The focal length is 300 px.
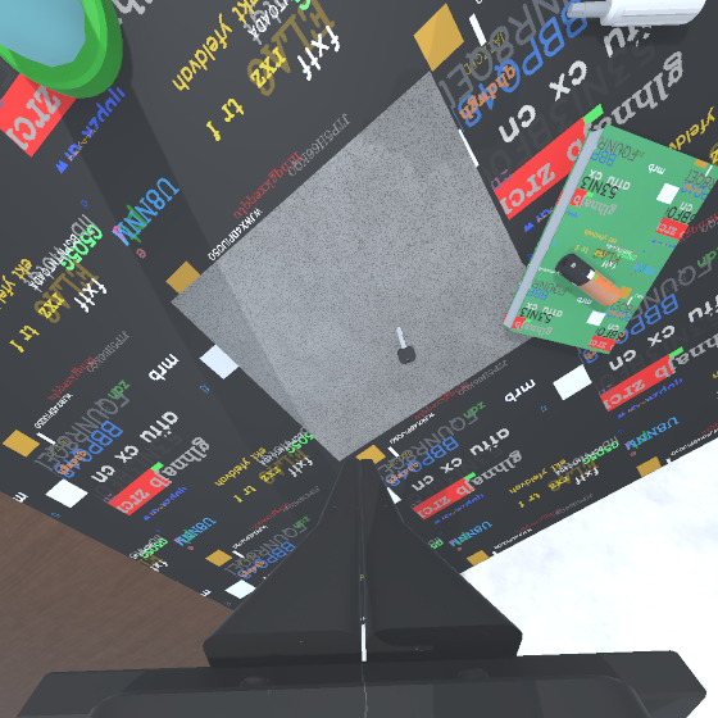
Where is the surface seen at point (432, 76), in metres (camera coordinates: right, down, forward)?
(0.063, -0.243, 0.262)

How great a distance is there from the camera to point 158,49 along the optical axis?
24.3 cm

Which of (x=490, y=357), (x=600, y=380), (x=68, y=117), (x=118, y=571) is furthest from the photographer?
(x=118, y=571)

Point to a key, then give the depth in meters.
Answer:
[404, 350], 0.361 meters

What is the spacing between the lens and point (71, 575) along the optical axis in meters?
1.401

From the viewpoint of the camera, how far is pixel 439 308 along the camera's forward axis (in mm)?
347

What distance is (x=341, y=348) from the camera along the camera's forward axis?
1.175 ft

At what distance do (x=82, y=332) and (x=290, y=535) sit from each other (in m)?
0.395

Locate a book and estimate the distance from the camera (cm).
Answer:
(613, 231), 30.5 cm

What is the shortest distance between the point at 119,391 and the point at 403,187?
0.392m

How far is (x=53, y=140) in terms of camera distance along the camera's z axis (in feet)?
0.857

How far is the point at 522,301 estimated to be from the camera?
0.333 meters

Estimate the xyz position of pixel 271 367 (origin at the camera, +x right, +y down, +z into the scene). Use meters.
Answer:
(-0.104, 0.010, 0.362)

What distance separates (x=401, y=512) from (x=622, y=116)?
539mm

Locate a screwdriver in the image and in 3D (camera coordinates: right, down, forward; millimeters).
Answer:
(637, 12), at (221, -274, 241)

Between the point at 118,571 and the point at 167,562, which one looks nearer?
the point at 167,562

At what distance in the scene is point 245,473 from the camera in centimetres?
42.7

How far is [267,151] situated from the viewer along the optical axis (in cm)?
27.6

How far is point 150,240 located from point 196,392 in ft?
0.568

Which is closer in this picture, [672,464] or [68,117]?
[68,117]

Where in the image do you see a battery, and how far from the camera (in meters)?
(587, 280), 0.303 meters
